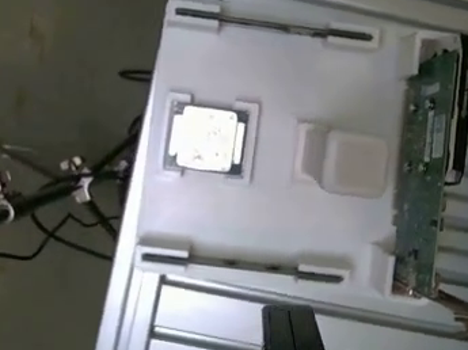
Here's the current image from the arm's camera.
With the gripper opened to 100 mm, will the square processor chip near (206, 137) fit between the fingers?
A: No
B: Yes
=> B
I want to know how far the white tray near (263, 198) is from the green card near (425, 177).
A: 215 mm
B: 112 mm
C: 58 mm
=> B
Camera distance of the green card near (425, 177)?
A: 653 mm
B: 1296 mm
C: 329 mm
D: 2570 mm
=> C
